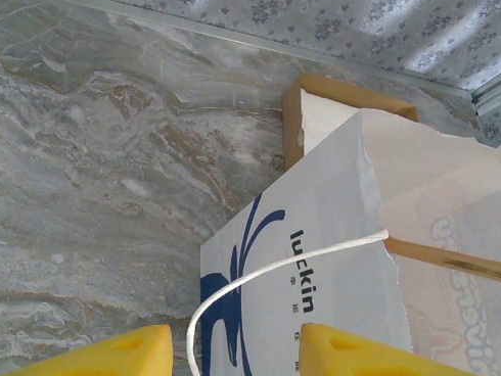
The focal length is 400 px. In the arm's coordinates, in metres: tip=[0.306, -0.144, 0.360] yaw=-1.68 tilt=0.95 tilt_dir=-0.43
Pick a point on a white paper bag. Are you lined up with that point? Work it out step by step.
White paper bag: at (323, 203)
Going straight down, the gripper lands at: (92, 374)
Error right in the image ≈ 0.096 m
Error up in the image ≈ 0.089 m
Image right, in the arm's axes = (cos(yaw), sin(yaw)) = (cos(-1.68), sin(-1.68)) = (-0.109, -0.994)
Image up, in the arm's axes = (-sin(yaw), cos(yaw)) = (0.994, -0.109)
Move = error right × image right + error up × image up = 0.096 × (-0.109, -0.994) + 0.089 × (0.994, -0.109) = (0.078, -0.105) m
Target = tip + move = (0.306, -0.144) + (0.078, -0.105) = (0.384, -0.249) m
Length of the move = √(0.078² + (-0.105)²) = 0.131 m
Lined up (within 0.02 m)? 0.131 ≥ 0.02, so no
